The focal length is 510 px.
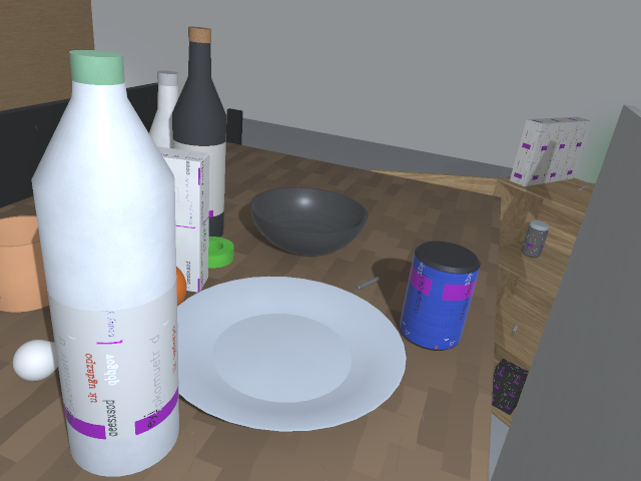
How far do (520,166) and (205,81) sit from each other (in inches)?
46.18

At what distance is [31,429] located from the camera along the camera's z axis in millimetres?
436

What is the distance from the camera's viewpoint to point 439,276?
1.812 ft

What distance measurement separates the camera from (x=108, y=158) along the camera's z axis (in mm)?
308

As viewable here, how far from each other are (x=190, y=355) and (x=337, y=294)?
202mm

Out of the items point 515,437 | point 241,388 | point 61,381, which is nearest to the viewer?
point 61,381

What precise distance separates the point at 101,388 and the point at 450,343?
38.0 cm

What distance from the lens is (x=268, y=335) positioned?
1.912ft

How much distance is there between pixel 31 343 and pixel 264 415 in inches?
8.99

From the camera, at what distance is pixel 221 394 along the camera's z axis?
0.483 m

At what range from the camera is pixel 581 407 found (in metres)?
0.811

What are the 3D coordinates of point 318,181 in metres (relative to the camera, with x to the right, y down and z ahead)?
(-0.003, -0.125, 1.094)

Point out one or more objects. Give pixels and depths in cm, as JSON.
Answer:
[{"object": "bulb", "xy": [35, 360], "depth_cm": 46.8}, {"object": "plate", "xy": [285, 354], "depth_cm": 55.5}, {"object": "can", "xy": [439, 295], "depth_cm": 56.1}, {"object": "bowl", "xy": [307, 217], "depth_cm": 86.6}]

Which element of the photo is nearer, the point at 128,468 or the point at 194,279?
the point at 128,468

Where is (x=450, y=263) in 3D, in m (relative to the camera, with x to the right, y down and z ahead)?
(0.141, 0.025, 0.558)

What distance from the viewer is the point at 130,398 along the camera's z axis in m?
0.375

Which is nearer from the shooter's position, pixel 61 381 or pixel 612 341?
pixel 61 381

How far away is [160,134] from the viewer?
772 mm
